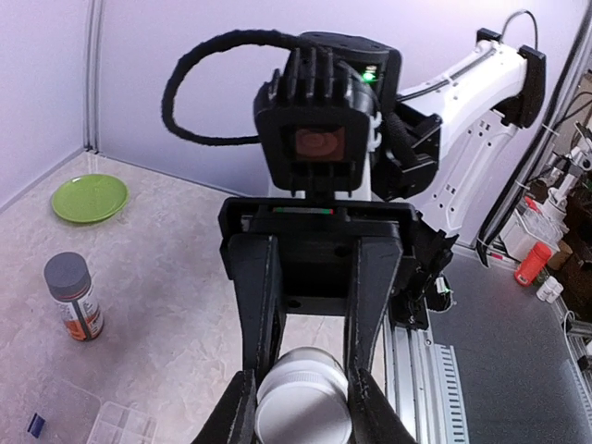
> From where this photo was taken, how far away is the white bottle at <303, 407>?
3.2 in.
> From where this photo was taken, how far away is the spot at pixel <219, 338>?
15.6 in.
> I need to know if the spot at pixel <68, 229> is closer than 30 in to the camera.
Yep.
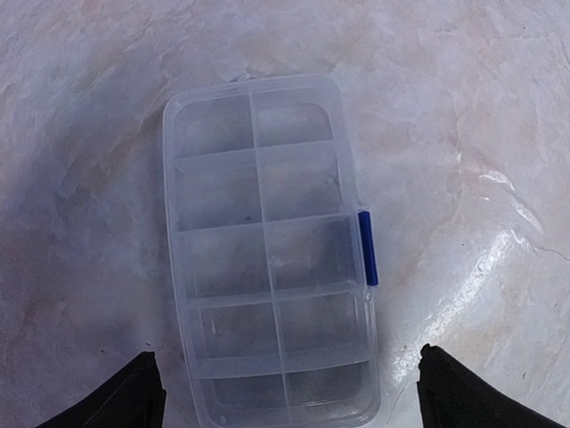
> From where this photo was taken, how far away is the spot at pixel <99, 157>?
5.0 in.
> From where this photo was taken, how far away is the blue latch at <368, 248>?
4.4 in.
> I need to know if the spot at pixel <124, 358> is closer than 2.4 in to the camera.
Nope.
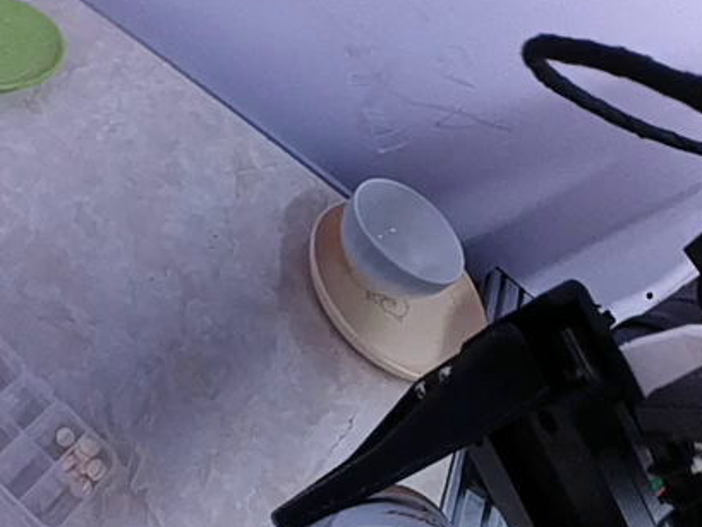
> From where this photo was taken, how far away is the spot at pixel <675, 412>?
3.9 in.
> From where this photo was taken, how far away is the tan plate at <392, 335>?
20.9 in.
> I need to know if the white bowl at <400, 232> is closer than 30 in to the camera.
Yep.
